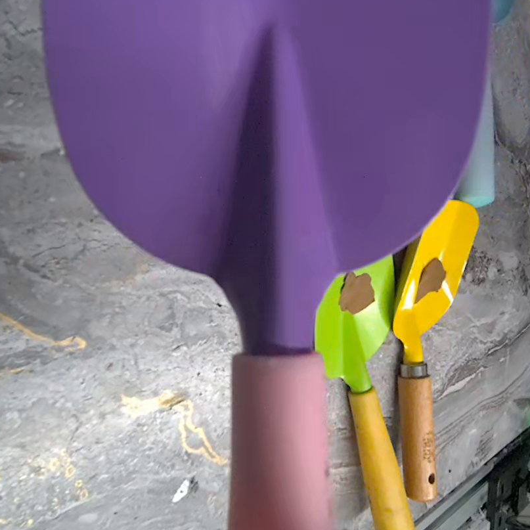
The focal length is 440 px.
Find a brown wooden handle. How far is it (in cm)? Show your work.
Position in the image: (412, 386)
Edge pixels: (414, 377), (420, 501)
Size in the image = √((420 − 414)² + (501 − 377)²) = 124 px
Physical size ≈ 8.1 cm
Depth = focal length × physical size ÷ size in the image = 440 × 8.1 ÷ 124 = 28.7 cm
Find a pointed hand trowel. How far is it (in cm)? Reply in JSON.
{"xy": [355, 309], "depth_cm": 26.8}
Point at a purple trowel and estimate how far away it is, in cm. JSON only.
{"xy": [268, 77], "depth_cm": 7.0}
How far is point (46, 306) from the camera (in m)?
0.160
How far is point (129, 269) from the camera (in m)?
0.177
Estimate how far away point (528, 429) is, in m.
0.490
